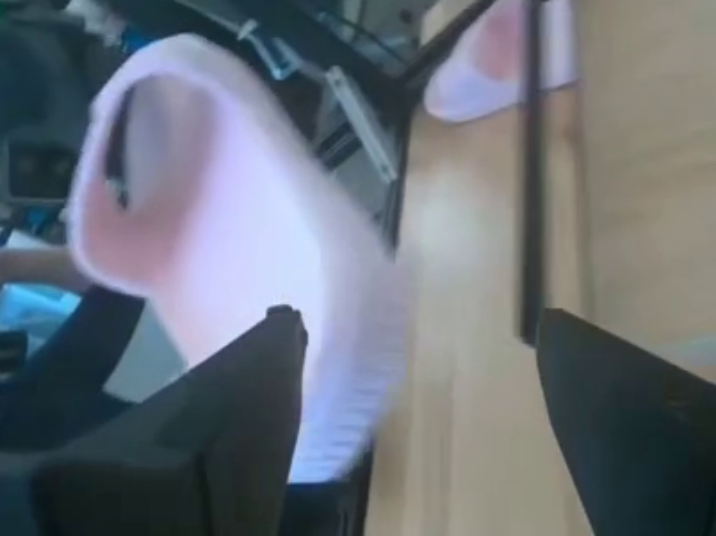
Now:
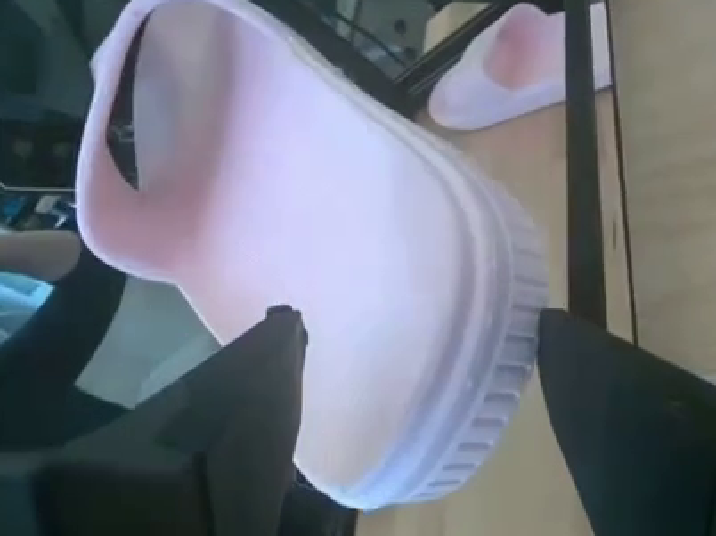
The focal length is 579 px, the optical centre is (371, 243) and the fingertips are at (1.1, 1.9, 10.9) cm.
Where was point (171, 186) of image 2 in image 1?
[160, 207]
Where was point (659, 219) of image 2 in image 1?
[614, 210]
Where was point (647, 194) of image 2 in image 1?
[605, 187]
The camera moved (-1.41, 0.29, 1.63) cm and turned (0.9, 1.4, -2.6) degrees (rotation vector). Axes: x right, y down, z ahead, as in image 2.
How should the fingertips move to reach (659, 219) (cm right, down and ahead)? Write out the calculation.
Same point in image 1: (614, 210)
Lens distortion: small
With the camera's turn undone = (614, 210) rotated by (-0.9, -1.4, 2.6) degrees = (598, 230)
Shift in x = 598 - 659 = -61 px
Pixels from centre = 598 - 371 = 227 px
Depth = (focal length × move right - pixels from centre × move ahead) / shift = (579 × (-1.41) - 227 × 1.63) / (-61) = (-816.39 - 370.01) / (-61) = -1186.4 / (-61) = 19.4 cm
Right of the camera = (x - centre x) × depth / focal length = (659 - 371) × 19.4 / 579 = 9.6 cm
Down from the camera = (y - centre y) × depth / focal length = (219 - 243) × 19.4 / 579 = -0.8 cm
From the fingertips = (right, down, depth) - fingertips = (9.6, -0.8, 19.4) - (1.1, 1.9, 10.9) = (8.5, -2.7, 8.5) cm
Between the fingers? no
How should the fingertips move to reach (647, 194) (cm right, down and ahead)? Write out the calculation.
Same point in image 1: (605, 187)
Lens distortion: small
With the camera's turn undone = (605, 187) rotated by (-0.9, -1.4, 2.6) degrees = (590, 207)
Shift in x = 590 - 647 = -57 px
Pixels from centre = 590 - 371 = 219 px
Depth = (focal length × move right - pixels from centre × move ahead) / shift = (579 × (-1.41) - 219 × 1.63) / (-57) = (-816.39 - 356.97) / (-57) = -1173.36 / (-57) = 20.6 cm
Right of the camera = (x - centre x) × depth / focal length = (647 - 371) × 20.6 / 579 = 9.8 cm
Down from the camera = (y - centre y) × depth / focal length = (194 - 243) × 20.6 / 579 = -1.7 cm
From the fingertips = (right, down, depth) - fingertips = (9.8, -1.7, 20.6) - (1.1, 1.9, 10.9) = (8.7, -3.6, 9.7) cm
Between the fingers? no
